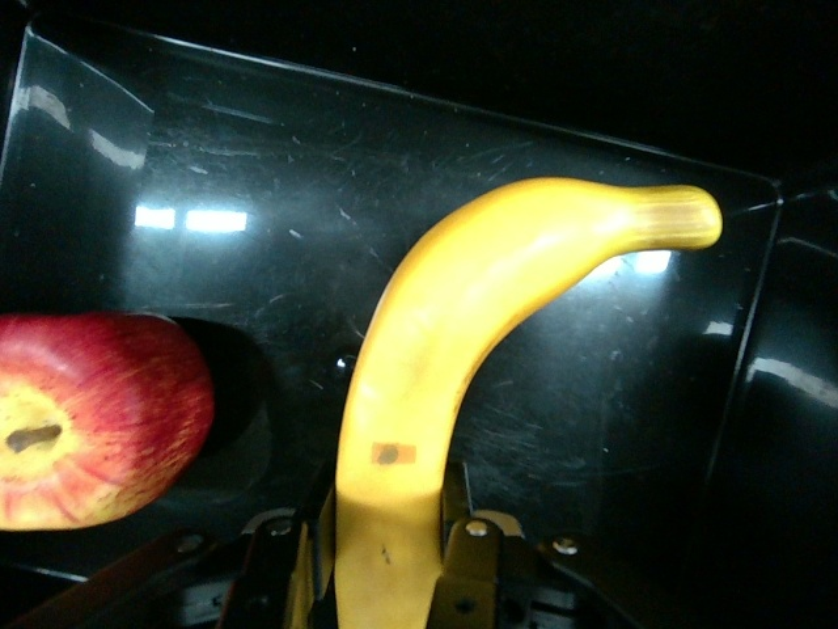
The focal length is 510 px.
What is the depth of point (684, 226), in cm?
13.8
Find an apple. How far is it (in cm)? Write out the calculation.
Position in the image: (106, 392)
Endpoints: (106, 313), (106, 520)
Apparent span = 520 - 313 = 207 px
True span ≈ 5.9 cm
Depth = focal length * true span / apparent span = 510 * 5.9 / 207 = 14.5 cm
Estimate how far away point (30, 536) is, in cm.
20.6
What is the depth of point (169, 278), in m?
0.20
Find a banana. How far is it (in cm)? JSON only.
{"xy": [521, 243], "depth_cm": 13.2}
